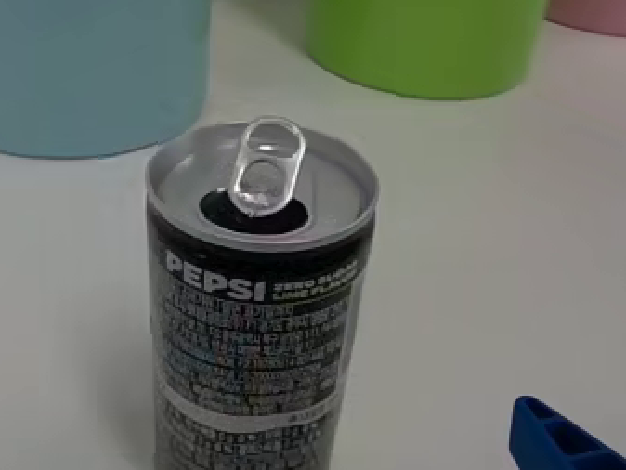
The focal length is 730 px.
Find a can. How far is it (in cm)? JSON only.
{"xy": [262, 322], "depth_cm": 15.5}
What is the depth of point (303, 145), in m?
0.169
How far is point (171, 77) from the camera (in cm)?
37.3
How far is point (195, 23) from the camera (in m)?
0.374
